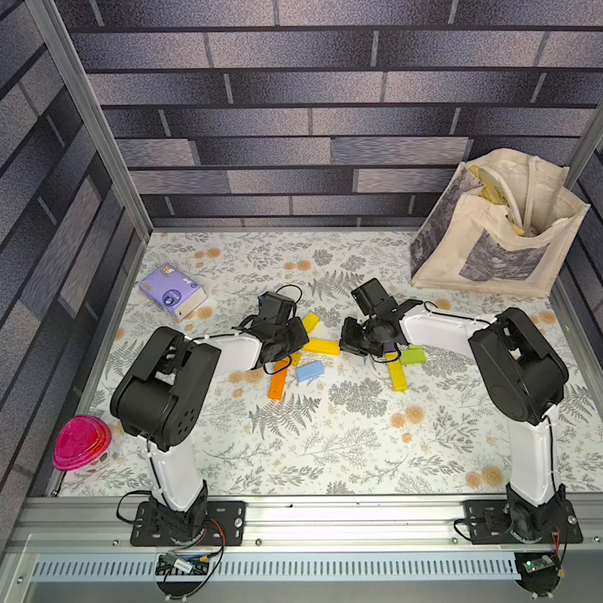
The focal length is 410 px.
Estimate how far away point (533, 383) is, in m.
0.563
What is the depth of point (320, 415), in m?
0.887
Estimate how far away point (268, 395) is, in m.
0.906
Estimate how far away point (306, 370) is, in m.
0.956
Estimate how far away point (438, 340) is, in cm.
66.0
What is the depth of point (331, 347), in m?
0.984
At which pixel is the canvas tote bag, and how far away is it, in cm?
(496, 221), 88.9 cm
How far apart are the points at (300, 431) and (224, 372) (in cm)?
21.4
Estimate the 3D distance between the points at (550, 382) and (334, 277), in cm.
65.3
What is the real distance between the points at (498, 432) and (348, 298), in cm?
45.7
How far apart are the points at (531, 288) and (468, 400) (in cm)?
37.4
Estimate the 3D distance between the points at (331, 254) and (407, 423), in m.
0.505
